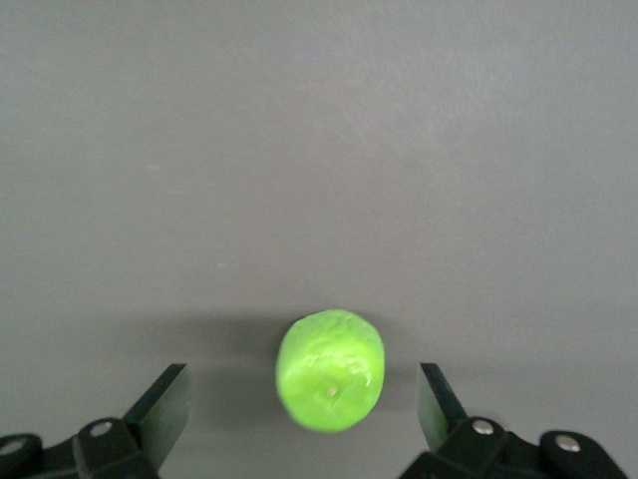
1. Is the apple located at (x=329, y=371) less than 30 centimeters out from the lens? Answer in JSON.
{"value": true}
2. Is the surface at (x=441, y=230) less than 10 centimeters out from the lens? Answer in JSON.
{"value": false}
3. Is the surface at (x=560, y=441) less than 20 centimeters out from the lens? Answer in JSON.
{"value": true}
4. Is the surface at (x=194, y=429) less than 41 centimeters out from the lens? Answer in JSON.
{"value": true}
